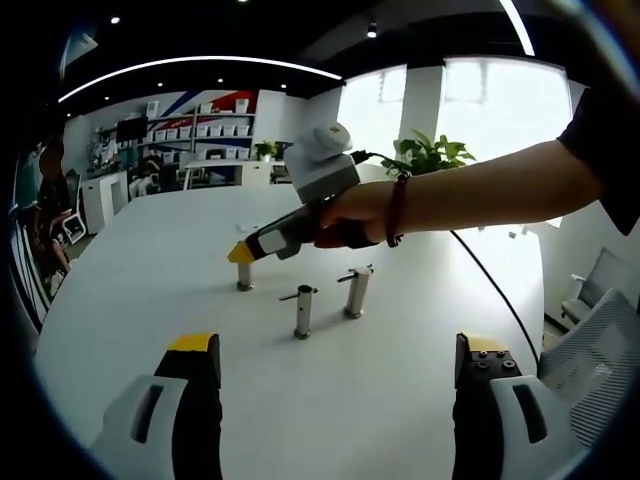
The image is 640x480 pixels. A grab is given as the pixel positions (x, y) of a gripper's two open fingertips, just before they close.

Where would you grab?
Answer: [[291, 303], [318, 320]]

